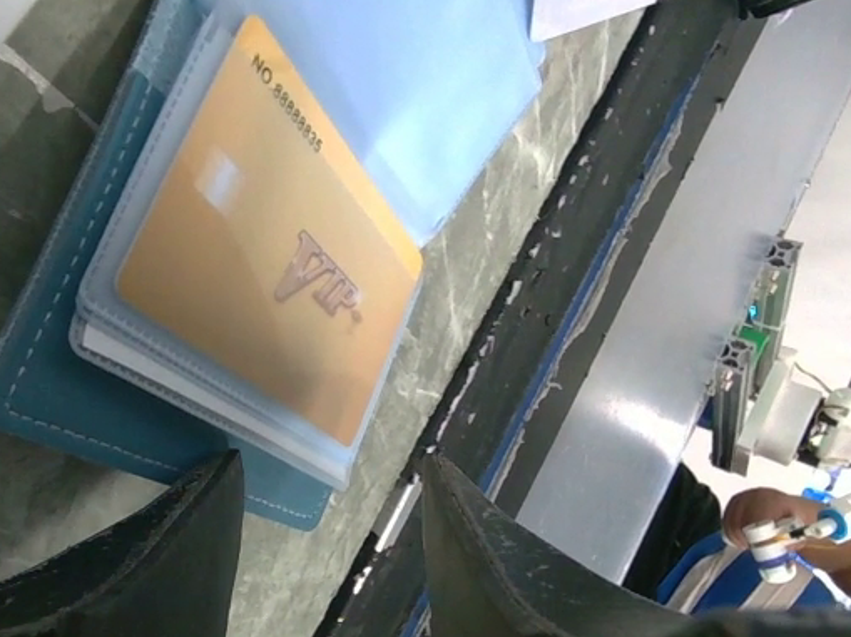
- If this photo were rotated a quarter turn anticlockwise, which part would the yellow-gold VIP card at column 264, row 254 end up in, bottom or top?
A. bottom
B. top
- A. bottom
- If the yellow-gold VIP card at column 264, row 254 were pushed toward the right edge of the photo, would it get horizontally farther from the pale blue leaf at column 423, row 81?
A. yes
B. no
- B. no
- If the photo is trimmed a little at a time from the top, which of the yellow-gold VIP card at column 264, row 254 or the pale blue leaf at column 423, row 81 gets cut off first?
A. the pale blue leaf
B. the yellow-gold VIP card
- A. the pale blue leaf
